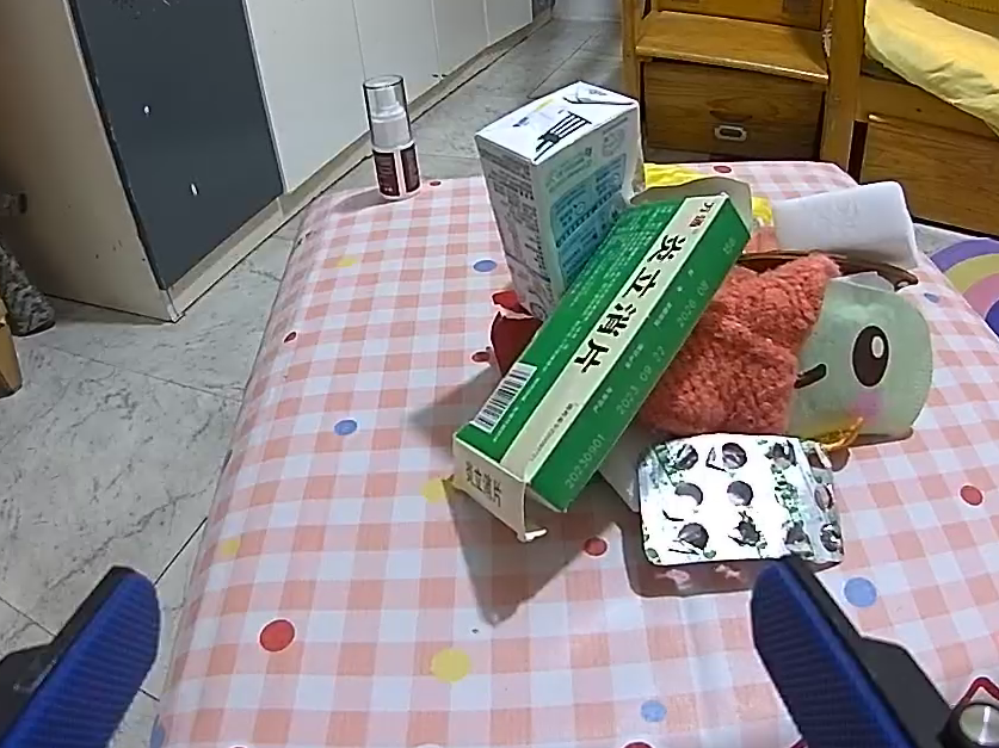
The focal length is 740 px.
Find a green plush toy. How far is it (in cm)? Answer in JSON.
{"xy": [862, 359], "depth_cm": 30.9}
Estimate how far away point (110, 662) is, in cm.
9.1
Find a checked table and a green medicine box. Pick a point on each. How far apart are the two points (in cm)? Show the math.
Checked table: at (408, 641), depth ≈ 27.3 cm
Green medicine box: at (593, 353), depth ≈ 27.2 cm
Offset in the image plane ≈ 13.1 cm
Depth offset = 27.3 - 27.2 = 0.1 cm
Straight-line distance = √(offset in the image plane² + depth offset²) = √(13.1² + 0.1²) = 13.1 cm
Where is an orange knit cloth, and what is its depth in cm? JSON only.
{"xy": [744, 344], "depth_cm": 29.2}
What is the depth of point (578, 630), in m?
0.27
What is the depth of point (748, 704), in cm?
23.1
